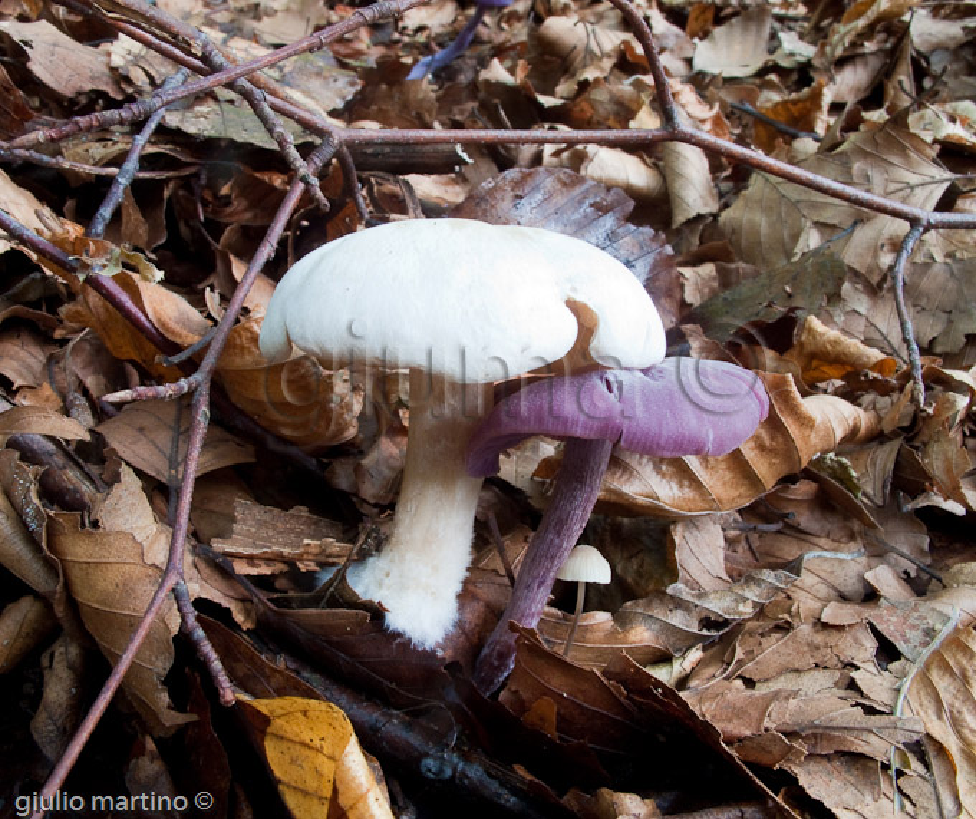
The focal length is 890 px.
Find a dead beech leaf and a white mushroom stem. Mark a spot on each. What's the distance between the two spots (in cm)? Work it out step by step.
Dead beech leaf: pixel (741, 465), depth ~ 17.1 cm
White mushroom stem: pixel (428, 515), depth ~ 15.9 cm
Offset across the image ~ 6.0 cm
Depth offset = 17.1 - 15.9 = 1.2 cm
Distance = sqrt(offset across the image**2 + depth offset**2) = sqrt(6.0**2 + 1.2**2) = 6.1 cm
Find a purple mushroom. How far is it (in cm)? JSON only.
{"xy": [589, 438], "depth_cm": 14.2}
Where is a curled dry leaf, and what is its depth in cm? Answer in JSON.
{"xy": [237, 367], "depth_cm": 16.7}
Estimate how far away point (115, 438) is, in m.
0.16
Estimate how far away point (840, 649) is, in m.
0.16
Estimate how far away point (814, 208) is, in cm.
22.6
